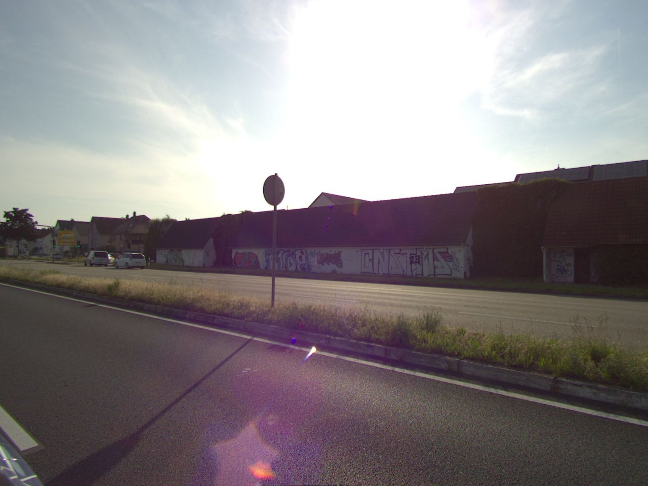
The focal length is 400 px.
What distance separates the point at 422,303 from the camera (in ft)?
39.9

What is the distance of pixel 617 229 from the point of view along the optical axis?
23.3 meters

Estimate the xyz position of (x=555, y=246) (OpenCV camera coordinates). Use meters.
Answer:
(14.16, 0.19, 25.04)

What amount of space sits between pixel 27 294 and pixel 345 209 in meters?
28.4

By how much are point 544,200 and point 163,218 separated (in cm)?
5275

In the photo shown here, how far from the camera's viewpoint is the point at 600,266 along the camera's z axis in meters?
23.3

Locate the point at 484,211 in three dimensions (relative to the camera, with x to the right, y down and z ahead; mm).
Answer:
(11970, -2293, 30308)

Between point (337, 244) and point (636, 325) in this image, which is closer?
point (636, 325)

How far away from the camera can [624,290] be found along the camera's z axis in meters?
19.6

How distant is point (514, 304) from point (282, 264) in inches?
1175

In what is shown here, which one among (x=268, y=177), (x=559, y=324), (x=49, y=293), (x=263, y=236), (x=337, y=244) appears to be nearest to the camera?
(x=268, y=177)

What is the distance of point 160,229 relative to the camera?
6237 cm

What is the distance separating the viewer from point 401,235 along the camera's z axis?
32.5 meters

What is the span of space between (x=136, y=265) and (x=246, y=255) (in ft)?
37.0

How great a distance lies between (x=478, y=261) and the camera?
30.1m

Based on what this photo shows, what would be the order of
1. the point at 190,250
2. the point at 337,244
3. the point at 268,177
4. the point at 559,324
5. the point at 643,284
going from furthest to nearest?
the point at 190,250 > the point at 337,244 > the point at 643,284 > the point at 559,324 > the point at 268,177

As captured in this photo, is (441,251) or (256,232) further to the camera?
(256,232)

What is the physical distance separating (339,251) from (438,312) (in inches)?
1019

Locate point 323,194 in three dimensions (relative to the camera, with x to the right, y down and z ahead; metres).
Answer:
(-0.14, -6.71, 57.66)

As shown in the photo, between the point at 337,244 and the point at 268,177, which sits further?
the point at 337,244

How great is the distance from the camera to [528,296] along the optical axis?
1698 centimetres

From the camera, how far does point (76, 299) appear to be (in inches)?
479

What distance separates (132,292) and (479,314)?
9.14 m
